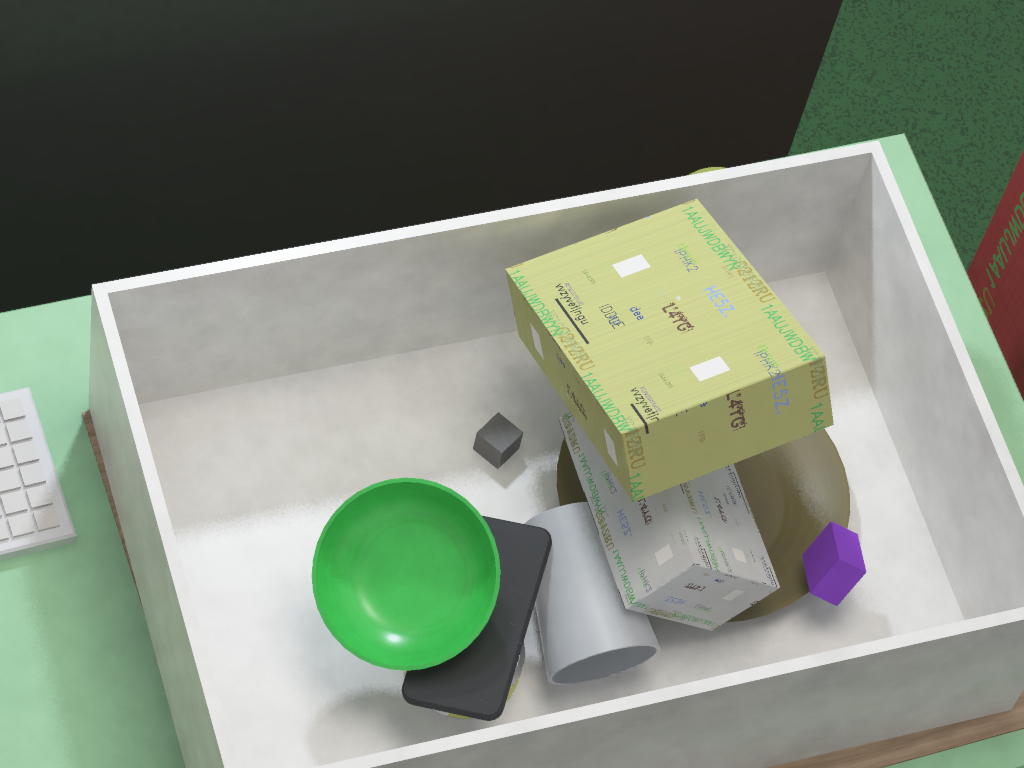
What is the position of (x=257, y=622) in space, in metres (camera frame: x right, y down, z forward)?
(-0.184, 0.173, 2.320)

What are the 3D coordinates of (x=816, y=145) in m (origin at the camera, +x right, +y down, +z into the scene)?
(0.359, -0.281, 3.782)

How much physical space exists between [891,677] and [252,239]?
78.8cm

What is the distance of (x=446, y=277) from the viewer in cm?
237.0

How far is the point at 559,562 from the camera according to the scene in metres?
2.284

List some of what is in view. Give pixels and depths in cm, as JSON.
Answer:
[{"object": "box", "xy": [669, 349], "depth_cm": 221.9}, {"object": "cup", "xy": [585, 605], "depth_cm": 226.7}]

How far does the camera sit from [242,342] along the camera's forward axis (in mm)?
2365

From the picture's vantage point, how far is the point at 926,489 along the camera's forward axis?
7.935 ft

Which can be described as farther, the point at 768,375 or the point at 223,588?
the point at 223,588

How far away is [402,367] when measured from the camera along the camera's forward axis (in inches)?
96.23

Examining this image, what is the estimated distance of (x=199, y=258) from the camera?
9.047 feet

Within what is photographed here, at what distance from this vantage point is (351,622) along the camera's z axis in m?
2.254

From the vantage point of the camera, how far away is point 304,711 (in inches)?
90.13

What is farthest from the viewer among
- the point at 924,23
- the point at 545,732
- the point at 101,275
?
the point at 924,23

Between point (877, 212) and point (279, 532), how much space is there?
0.507 meters

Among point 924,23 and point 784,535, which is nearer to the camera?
point 784,535

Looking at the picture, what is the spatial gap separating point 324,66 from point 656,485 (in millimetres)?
551

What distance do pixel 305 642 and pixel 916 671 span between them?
0.439 m
